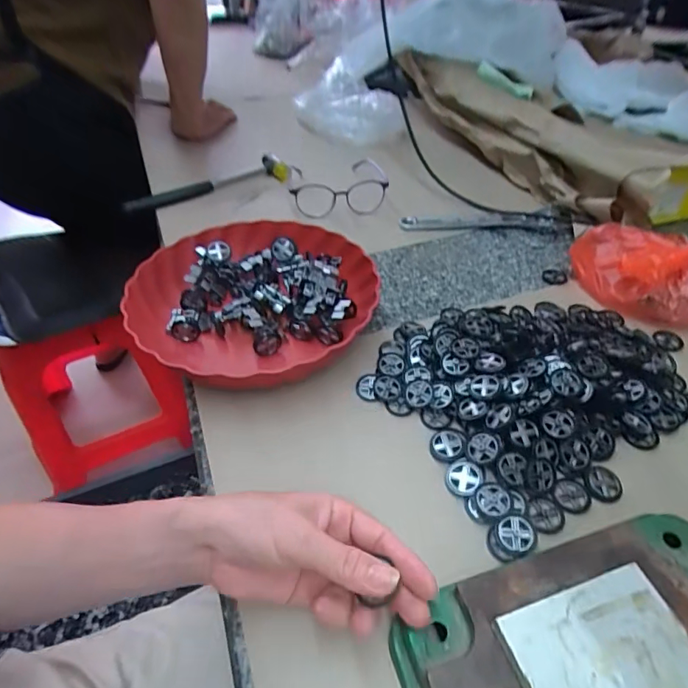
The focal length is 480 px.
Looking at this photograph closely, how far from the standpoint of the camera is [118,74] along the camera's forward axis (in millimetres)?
773

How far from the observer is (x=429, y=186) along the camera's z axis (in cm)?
69.1

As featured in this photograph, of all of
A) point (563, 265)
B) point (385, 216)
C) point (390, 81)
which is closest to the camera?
point (563, 265)

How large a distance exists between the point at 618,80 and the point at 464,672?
972 mm

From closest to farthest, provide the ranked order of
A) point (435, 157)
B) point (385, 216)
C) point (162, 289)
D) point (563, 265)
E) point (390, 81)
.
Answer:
point (162, 289)
point (563, 265)
point (385, 216)
point (435, 157)
point (390, 81)

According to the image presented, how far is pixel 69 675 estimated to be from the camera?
0.39 metres

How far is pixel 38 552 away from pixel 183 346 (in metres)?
0.23

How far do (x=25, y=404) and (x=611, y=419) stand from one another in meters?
1.06

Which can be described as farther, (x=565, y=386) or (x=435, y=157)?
(x=435, y=157)

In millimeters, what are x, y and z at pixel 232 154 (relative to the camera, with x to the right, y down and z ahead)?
(-203, -345, 868)

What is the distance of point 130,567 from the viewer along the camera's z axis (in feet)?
0.94

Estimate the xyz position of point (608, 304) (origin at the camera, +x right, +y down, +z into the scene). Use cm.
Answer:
(28.8, -4.3, 51.9)

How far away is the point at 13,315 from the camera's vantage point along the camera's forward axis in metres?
0.87

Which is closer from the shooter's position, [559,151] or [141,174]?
[559,151]

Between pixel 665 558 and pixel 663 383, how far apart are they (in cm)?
18.6

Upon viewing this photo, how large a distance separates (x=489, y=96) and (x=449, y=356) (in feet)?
2.08

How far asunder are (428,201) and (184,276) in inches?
14.15

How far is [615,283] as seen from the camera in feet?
1.68

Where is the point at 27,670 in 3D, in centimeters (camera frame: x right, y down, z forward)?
(-25.2, 26.0, 38.0)

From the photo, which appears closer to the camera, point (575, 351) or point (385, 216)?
point (575, 351)

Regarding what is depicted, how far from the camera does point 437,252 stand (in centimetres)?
59.9

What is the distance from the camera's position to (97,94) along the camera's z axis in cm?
74.1

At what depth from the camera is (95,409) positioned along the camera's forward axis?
1.36m
